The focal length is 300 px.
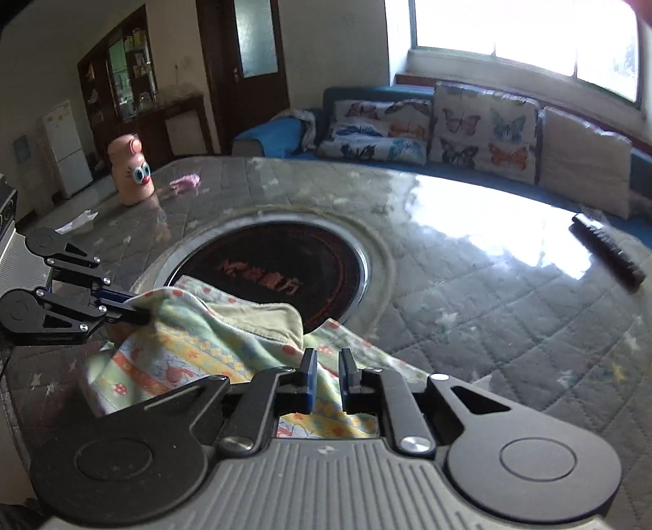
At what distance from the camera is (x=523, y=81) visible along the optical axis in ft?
5.054

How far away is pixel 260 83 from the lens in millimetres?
2224

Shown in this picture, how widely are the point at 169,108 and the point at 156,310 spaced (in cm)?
285.2

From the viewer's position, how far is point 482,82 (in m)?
1.717

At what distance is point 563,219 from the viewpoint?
389mm

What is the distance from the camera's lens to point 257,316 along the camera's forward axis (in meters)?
0.264

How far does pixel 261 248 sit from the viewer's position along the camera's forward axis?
1.254 feet

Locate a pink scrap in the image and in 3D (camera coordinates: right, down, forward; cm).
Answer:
[186, 182], at (-29.6, -21.3, 56.9)

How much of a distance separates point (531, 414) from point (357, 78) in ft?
7.024

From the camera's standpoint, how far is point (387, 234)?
37.9 centimetres

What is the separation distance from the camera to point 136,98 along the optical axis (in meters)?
2.570

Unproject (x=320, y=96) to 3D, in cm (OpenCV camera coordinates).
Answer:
(-3.5, -131.8, 186.3)

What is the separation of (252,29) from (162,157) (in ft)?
5.430

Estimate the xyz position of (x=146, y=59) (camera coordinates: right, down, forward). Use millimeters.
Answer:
(-2088, -2589, 2320)

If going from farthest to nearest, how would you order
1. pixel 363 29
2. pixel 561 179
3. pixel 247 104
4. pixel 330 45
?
pixel 247 104, pixel 330 45, pixel 363 29, pixel 561 179

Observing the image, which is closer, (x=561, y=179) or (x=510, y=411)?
(x=510, y=411)

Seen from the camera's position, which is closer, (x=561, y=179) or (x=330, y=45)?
(x=561, y=179)

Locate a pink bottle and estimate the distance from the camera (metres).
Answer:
[133, 171], 0.521 metres

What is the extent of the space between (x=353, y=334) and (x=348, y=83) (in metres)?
2.026
